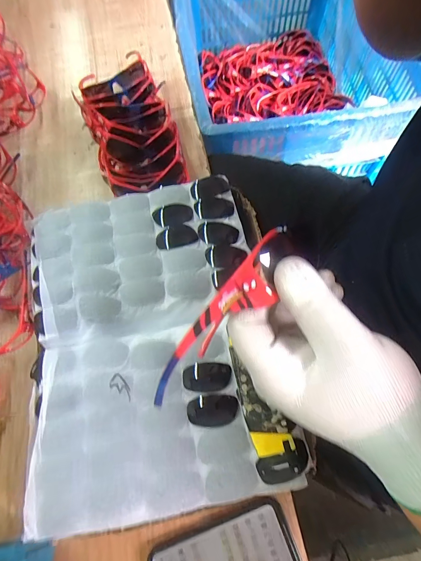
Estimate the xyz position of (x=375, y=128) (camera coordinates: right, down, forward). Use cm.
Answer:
(33.6, -30.9, 63.3)

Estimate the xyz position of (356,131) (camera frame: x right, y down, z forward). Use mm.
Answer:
(301, -306, 641)

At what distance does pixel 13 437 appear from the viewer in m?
0.421

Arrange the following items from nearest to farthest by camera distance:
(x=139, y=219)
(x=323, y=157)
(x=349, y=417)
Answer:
1. (x=349, y=417)
2. (x=139, y=219)
3. (x=323, y=157)

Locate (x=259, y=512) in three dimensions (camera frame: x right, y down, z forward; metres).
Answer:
(0.058, 0.274, 0.369)

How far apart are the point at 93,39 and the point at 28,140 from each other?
284mm

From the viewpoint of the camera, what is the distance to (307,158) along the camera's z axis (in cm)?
68.6

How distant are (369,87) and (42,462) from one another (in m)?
1.081

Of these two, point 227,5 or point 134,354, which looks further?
point 227,5

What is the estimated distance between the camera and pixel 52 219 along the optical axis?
442 millimetres

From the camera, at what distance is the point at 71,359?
372 mm

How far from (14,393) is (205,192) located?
397 mm

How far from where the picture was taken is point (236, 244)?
419 mm

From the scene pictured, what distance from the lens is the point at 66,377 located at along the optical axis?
1.185ft

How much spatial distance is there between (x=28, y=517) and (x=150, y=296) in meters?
0.252

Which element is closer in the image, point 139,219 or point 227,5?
point 139,219

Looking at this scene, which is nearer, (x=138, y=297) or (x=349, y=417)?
(x=349, y=417)

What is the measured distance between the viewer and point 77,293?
0.393 metres

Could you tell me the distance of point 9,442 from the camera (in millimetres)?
420

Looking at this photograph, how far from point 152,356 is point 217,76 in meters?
0.964

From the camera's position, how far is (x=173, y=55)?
2.293 ft

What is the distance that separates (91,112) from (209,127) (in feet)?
0.719

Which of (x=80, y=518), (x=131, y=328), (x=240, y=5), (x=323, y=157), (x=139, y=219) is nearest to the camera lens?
(x=80, y=518)
